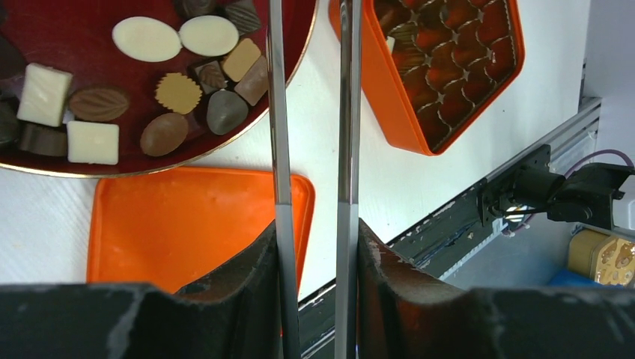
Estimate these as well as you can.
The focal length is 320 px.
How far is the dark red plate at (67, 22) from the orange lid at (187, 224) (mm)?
about 162 millimetres
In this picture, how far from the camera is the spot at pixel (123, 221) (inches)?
about 10 inches
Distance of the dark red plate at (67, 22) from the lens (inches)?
about 8 inches
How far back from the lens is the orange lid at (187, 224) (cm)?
about 27 centimetres
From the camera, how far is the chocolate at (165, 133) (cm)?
about 23 centimetres
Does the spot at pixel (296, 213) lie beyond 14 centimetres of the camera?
yep
